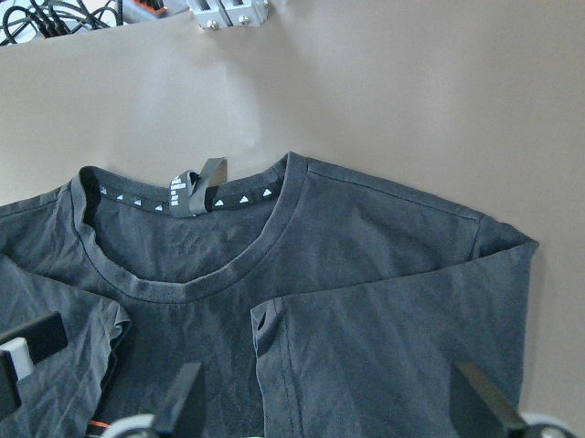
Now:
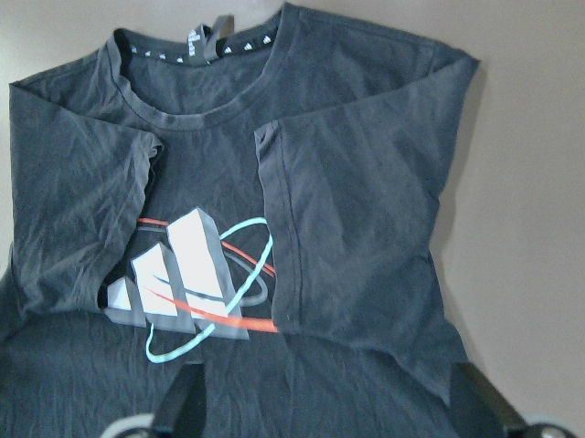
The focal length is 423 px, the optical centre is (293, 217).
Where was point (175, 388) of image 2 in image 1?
on the gripper
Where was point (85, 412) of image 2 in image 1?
out of view
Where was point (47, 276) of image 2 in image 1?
out of view
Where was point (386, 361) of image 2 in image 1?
out of view
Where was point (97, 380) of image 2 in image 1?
out of view
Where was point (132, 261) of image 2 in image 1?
out of view
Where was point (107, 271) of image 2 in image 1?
out of view
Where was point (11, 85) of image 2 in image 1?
out of view
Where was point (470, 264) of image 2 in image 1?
out of view
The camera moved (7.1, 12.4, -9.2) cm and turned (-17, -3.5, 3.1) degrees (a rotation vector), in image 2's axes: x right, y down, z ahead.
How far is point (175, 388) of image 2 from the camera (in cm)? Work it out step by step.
Match in image 1: it moves with the camera, so can't triangulate
Depth by eye: about 12.3 cm
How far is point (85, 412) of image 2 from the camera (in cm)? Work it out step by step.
Match in image 1: out of view, so can't triangulate
Depth by eye: about 38.7 cm
